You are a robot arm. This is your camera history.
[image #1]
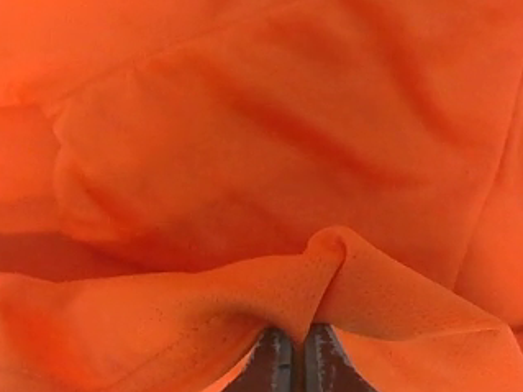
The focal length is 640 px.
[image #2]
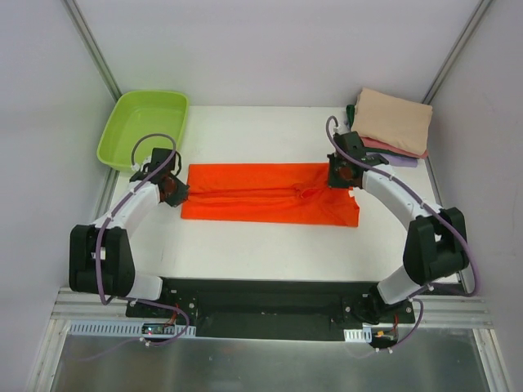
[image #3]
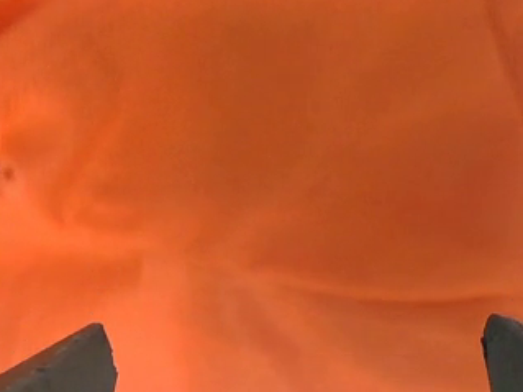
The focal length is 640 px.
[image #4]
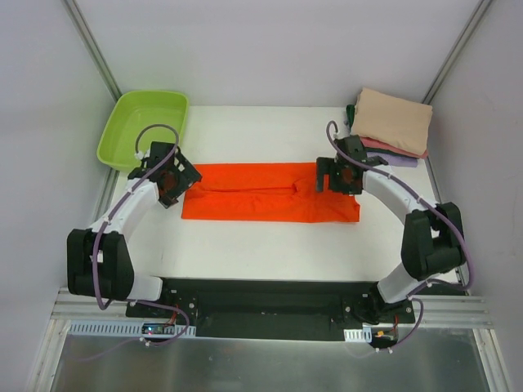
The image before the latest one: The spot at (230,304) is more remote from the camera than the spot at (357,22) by 3.3 cm.
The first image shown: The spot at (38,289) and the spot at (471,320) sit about 13.6 cm from each other.
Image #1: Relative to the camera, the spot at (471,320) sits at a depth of 16.2 cm.
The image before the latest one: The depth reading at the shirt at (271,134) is 20.4 cm.
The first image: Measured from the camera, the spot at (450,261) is 22.8 cm away.
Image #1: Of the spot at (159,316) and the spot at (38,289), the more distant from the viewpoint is the spot at (38,289).
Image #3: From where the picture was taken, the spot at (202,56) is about 20.3 cm away.
